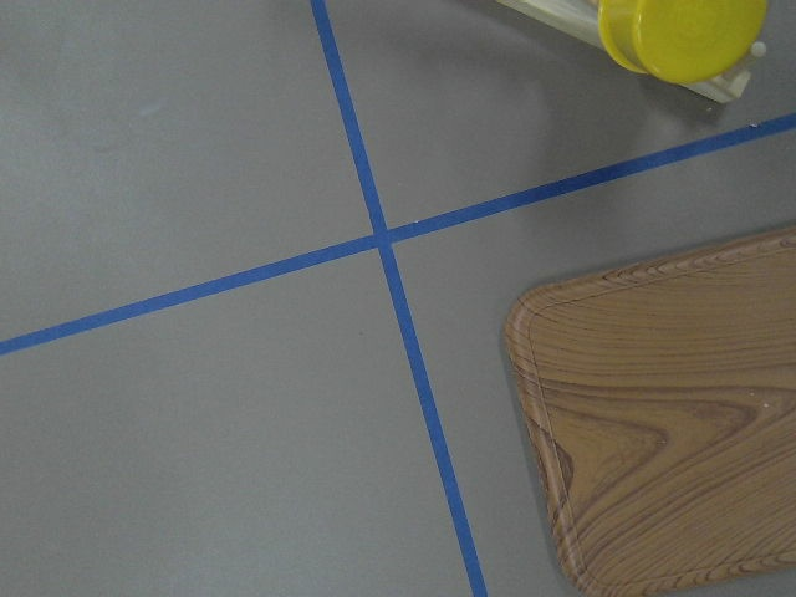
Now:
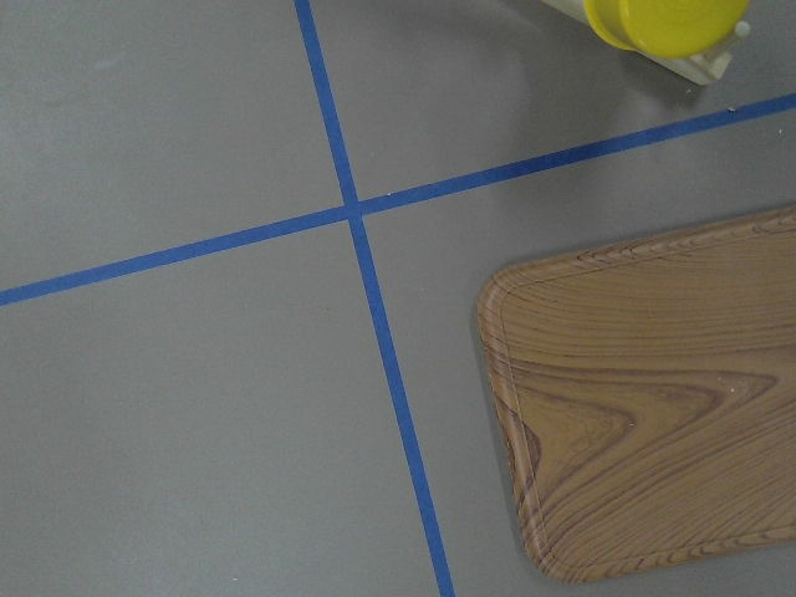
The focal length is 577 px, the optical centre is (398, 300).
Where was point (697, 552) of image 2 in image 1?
[736, 570]
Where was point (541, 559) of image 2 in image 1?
[577, 577]
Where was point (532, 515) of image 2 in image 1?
[567, 533]
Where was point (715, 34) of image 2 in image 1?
[729, 58]
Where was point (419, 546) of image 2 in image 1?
[456, 564]
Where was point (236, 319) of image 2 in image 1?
[275, 345]
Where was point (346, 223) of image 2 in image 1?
[376, 251]
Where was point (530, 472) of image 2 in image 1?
[563, 490]
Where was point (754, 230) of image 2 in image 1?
[781, 245]
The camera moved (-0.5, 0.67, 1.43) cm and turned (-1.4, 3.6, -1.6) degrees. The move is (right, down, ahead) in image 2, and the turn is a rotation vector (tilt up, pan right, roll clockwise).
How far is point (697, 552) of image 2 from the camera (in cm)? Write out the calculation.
Match in image 1: (736, 570)
Lens distortion: small
With the camera's turn undone = (736, 570) rotated by (1.4, -3.6, 1.6) degrees = (679, 553)
Disparity in x = 679 − 697 = -18 px
Pixels from centre = 679 − 398 = 281 px
Depth = (focal length × move right − pixels from centre × move ahead) / disparity = (577 × (-0.5) − 281 × 1.43) / (-18) = (-288.5 − 401.83) / (-18) = -690.33 / (-18) = 38.4 cm
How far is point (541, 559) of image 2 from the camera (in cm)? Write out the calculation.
Match in image 1: (577, 577)
Lens distortion: small
With the camera's turn undone = (577, 577) rotated by (1.4, -3.6, 1.6) degrees = (529, 560)
Disparity in x = 529 − 541 = -12 px
Pixels from centre = 529 − 398 = 131 px
Depth = (focal length × move right − pixels from centre × move ahead) / disparity = (577 × (-0.5) − 131 × 1.43) / (-12) = (-288.5 − 187.33) / (-12) = -475.83 / (-12) = 39.7 cm
